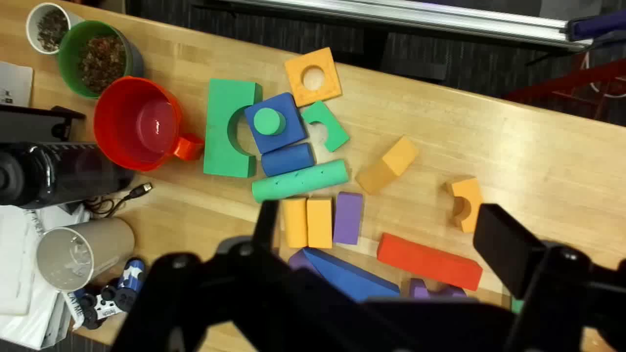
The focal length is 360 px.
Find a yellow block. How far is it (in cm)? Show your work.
Position in the image: (319, 224)
Endpoints: (319, 198), (319, 248)
Span in pixels = 248 - 198 = 50 px
Real span ≈ 6.3 cm
Distance = focal length × real span / span in pixels = 360 × 6.3 / 50 = 45.4 cm
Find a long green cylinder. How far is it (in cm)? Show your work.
Position in the image: (301, 180)
Endpoints: (252, 194), (347, 169)
Span in pixels = √((347 - 252)² + (194 - 169)²) = 98 px
Real span ≈ 12.5 cm
Distance = focal length × real span / span in pixels = 360 × 12.5 / 98 = 45.9 cm
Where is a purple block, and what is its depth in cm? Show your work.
Position in the image: (348, 217)
Endpoints: (345, 243), (350, 192)
Span in pixels = √((350 - 345)² + (243 - 192)²) = 51 px
Real span ≈ 6.4 cm
Distance = focal length × real span / span in pixels = 360 × 6.4 / 51 = 45.2 cm
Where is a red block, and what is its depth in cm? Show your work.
Position in the image: (430, 261)
Endpoints: (378, 247), (480, 278)
Span in pixels = √((480 - 378)² + (278 - 247)²) = 107 px
Real span ≈ 12.3 cm
Distance = focal length × real span / span in pixels = 360 × 12.3 / 107 = 41.4 cm
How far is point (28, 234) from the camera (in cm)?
51.3
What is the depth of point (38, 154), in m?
0.379
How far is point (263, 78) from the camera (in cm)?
46.5
